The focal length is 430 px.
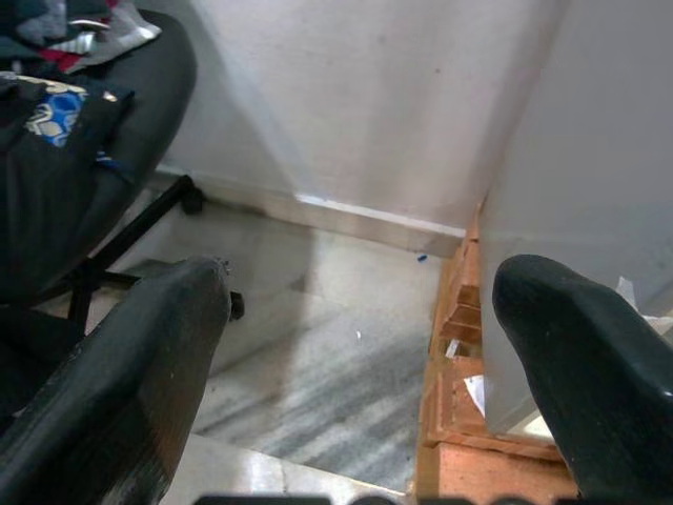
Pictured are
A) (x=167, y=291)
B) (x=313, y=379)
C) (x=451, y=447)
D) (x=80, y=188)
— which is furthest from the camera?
(x=313, y=379)

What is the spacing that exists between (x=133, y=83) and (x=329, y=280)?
0.525m

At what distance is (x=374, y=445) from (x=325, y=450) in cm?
8.5

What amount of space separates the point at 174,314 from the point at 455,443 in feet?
2.236

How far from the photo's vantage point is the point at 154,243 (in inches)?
37.29

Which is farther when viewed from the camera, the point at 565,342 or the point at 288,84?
the point at 288,84

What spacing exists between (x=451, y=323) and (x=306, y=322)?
28.1 centimetres

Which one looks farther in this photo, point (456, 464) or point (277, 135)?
point (277, 135)

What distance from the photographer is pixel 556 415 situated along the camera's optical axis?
8.1 cm

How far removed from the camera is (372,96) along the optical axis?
0.705 m

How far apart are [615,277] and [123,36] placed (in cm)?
59.3

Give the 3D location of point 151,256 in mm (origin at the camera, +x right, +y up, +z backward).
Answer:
(-407, -10, -930)

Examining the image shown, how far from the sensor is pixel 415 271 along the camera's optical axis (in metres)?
0.921

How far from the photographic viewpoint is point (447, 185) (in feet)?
2.662

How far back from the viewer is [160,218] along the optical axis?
91.2 cm

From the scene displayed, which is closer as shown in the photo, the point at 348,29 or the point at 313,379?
the point at 348,29

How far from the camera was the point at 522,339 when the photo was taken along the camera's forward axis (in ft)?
0.308

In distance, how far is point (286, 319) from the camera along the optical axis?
86.1cm

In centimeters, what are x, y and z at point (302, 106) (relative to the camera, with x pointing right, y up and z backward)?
(-6.6, 25.4, -75.4)

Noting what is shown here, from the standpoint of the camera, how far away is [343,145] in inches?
31.45

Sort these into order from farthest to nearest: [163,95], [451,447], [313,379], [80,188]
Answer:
1. [313,379]
2. [451,447]
3. [163,95]
4. [80,188]

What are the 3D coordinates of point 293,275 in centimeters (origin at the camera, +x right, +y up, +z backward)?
(-9.7, -5.0, -91.2)

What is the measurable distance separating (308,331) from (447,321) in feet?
0.877
